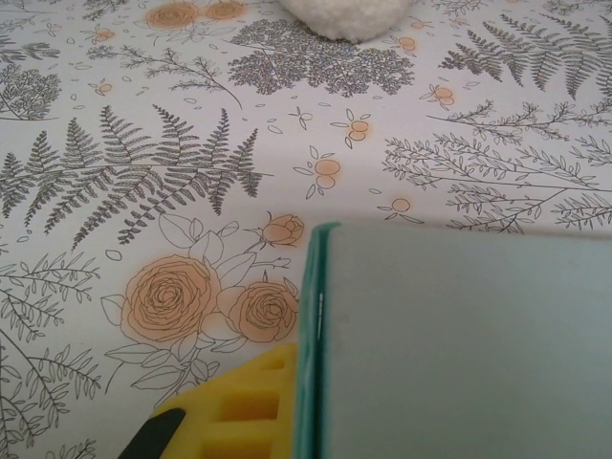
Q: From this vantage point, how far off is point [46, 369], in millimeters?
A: Approximately 140 millimeters.
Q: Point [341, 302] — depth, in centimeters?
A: Approximately 15.1 centimeters.
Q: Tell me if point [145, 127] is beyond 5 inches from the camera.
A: Yes.
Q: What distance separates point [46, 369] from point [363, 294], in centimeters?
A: Approximately 12.6 centimeters.
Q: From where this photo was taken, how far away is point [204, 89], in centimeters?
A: Approximately 23.4 centimeters.
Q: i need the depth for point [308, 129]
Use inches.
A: Approximately 8.4 inches.
